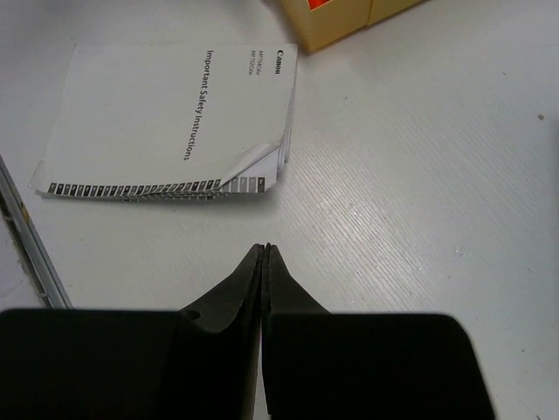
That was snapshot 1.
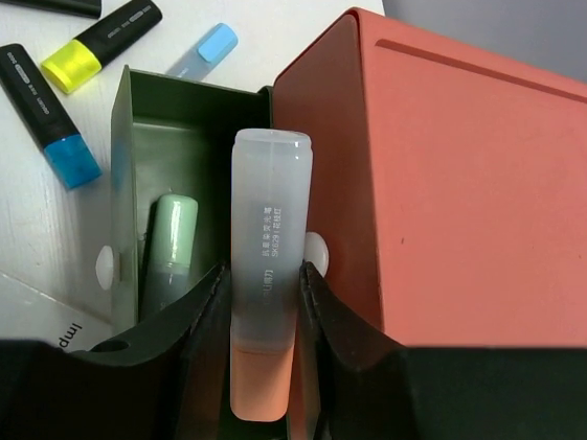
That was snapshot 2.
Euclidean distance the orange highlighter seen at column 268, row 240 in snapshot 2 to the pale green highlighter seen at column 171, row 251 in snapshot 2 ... 11.7 cm
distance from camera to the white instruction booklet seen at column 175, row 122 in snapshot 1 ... 35.1 cm
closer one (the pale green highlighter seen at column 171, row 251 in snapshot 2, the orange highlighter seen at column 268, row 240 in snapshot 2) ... the orange highlighter
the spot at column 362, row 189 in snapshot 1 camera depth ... 32.8 cm
